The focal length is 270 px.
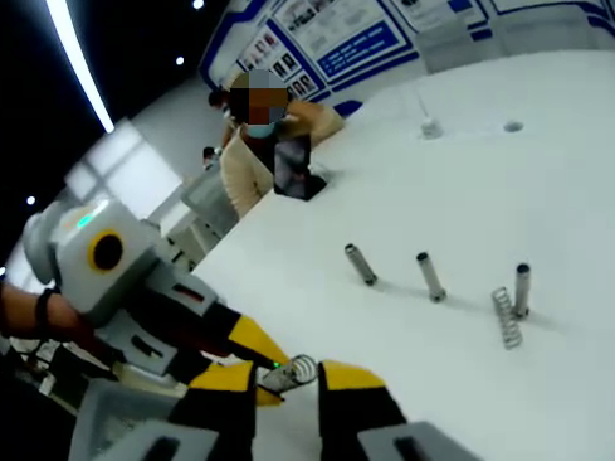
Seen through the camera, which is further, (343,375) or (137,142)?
(137,142)

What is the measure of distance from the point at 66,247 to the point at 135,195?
454.8 cm

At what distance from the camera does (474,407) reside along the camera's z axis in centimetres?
13.0

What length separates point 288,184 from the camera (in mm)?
673

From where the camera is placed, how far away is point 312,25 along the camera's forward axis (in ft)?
6.769

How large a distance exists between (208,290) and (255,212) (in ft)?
2.013

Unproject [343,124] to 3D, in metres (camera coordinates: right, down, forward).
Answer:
(0.140, -0.397, 0.928)

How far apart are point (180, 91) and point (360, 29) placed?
3.594 metres

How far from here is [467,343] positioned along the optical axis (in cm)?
17.5

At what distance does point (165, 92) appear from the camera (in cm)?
380.9

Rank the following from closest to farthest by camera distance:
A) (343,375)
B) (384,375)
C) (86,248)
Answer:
1. (343,375)
2. (86,248)
3. (384,375)

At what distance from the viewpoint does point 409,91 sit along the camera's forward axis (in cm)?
82.3

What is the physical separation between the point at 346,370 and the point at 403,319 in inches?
6.71

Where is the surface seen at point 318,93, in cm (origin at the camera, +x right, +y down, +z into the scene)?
(15.7, -163.3, 286.6)

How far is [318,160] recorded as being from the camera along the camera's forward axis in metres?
0.781

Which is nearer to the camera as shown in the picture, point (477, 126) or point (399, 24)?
point (477, 126)

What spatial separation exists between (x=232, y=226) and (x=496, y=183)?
123.2 centimetres

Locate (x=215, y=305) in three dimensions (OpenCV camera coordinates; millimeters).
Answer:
(-60, 49, 160)

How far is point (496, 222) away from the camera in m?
0.240

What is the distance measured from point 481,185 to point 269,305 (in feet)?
1.133

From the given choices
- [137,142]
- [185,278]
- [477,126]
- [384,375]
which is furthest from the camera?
[137,142]

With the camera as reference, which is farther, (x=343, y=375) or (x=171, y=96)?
(x=171, y=96)

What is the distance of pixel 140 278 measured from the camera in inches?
6.27
